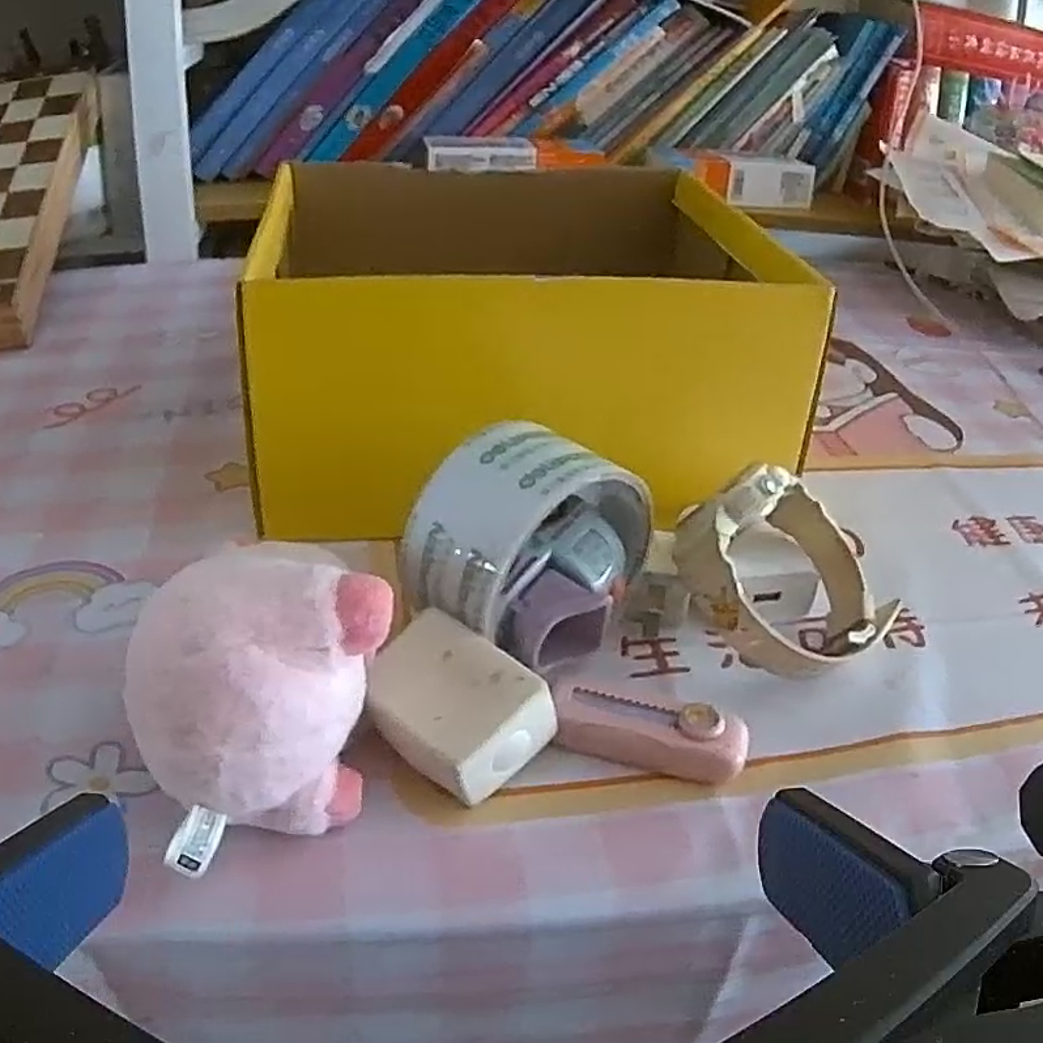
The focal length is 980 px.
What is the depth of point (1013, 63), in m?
0.758
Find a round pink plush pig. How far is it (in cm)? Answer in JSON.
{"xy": [254, 695], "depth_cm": 25.0}
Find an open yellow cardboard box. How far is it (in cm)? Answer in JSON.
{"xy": [528, 370], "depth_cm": 36.5}
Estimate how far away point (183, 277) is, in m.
0.678
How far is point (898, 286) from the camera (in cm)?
73.3
